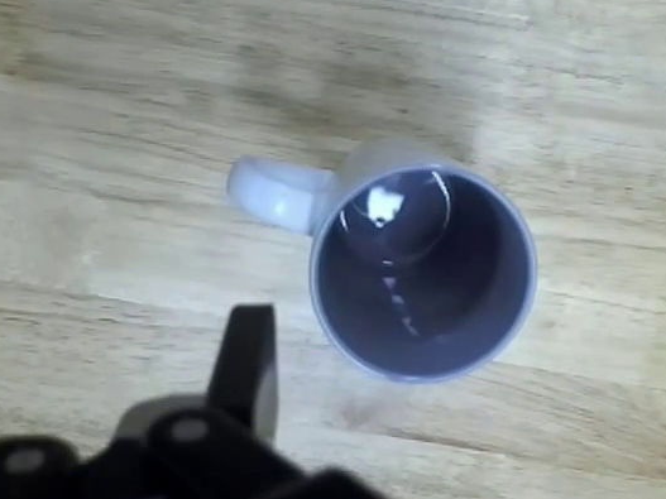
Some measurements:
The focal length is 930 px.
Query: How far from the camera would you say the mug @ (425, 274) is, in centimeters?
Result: I'd say 44 cm.
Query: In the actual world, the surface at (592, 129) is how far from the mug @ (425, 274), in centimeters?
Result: Looks like 11 cm.
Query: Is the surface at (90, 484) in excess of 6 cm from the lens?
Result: Yes
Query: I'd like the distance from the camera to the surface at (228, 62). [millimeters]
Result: Somewhere near 442 mm.
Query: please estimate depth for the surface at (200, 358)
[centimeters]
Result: 48 cm from the camera.
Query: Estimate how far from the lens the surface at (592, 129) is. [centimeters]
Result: 46 cm from the camera.
